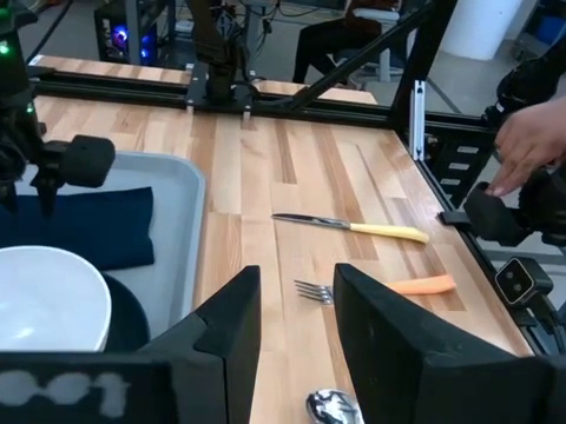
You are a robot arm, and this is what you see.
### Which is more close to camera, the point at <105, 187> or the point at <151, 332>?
The point at <151, 332>.

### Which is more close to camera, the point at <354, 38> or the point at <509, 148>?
The point at <509, 148>.

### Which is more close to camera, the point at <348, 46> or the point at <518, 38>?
The point at <348, 46>.

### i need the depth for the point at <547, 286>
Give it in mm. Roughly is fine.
437 mm.

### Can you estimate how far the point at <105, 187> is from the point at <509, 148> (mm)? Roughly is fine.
492 mm.

